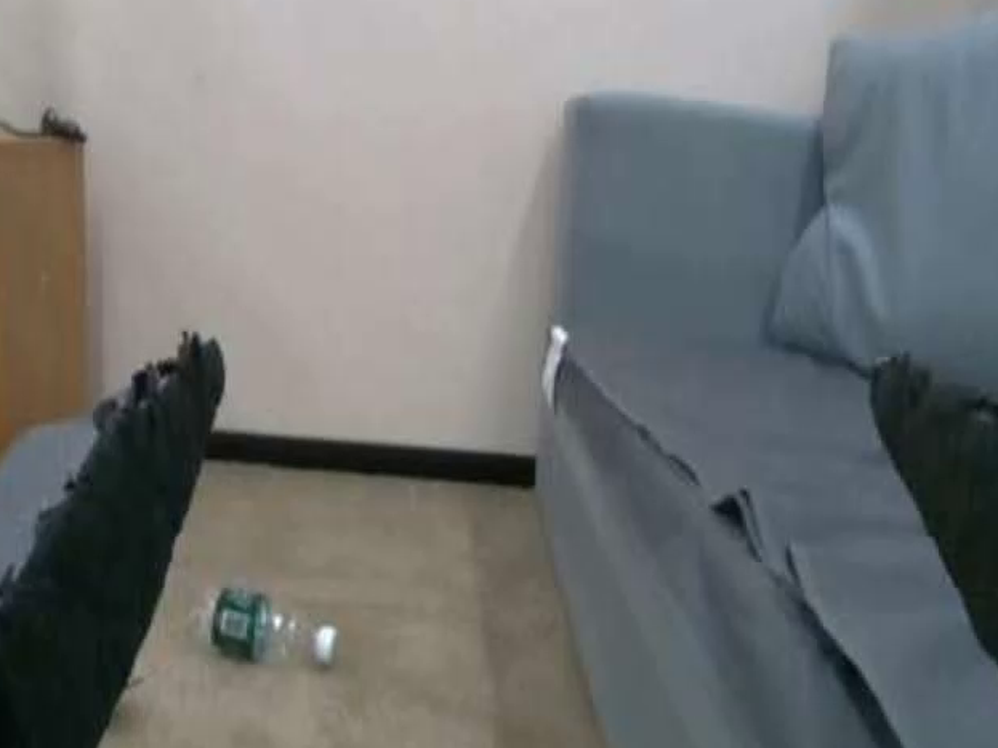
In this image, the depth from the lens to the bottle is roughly ninety-six centimetres.
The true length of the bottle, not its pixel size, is sixteen centimetres.
